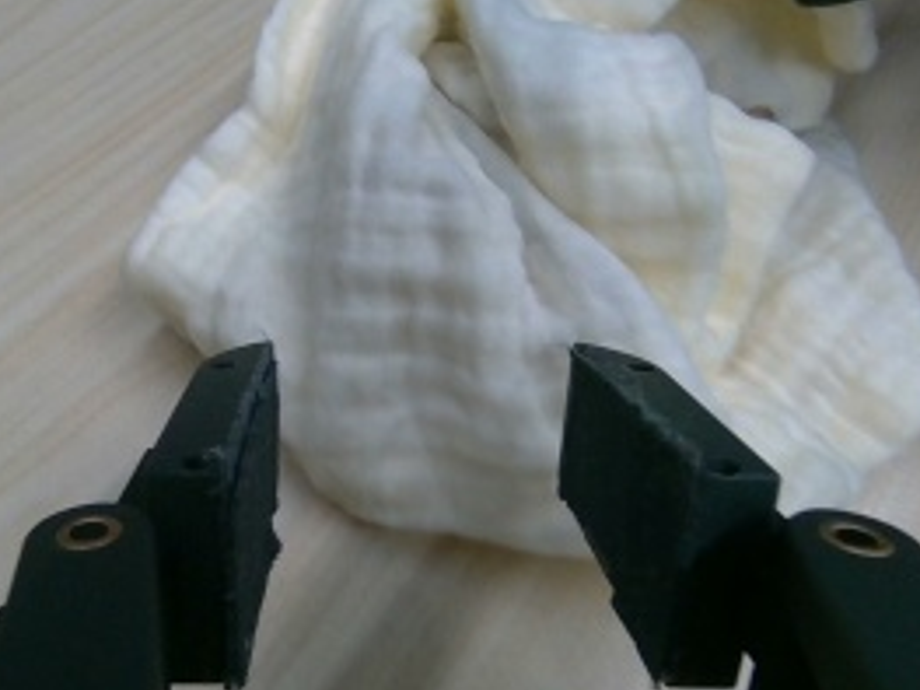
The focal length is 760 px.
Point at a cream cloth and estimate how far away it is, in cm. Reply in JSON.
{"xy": [494, 187], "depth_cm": 12.7}
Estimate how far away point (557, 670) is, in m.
0.120
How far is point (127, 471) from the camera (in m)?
0.136
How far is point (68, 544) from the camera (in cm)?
6.7
